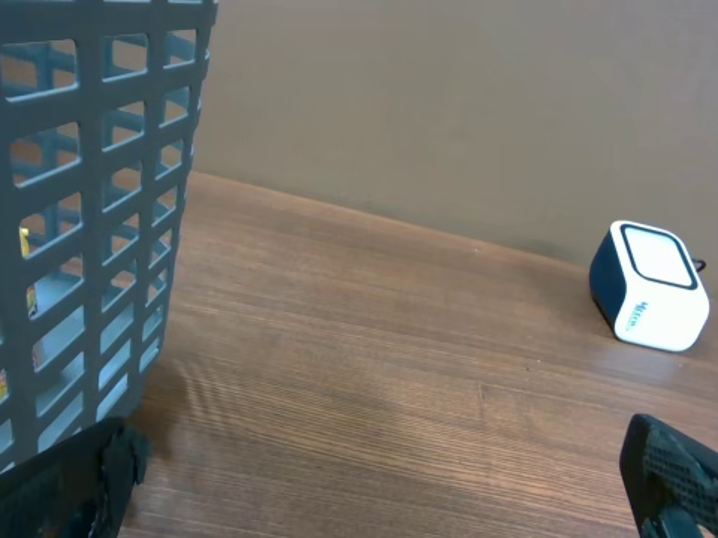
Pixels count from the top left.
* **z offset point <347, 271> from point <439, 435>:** 16 centimetres.
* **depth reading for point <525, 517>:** 29 centimetres.
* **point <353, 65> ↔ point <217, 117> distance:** 19 centimetres.
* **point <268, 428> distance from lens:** 31 centimetres.
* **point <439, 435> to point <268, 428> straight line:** 11 centimetres.
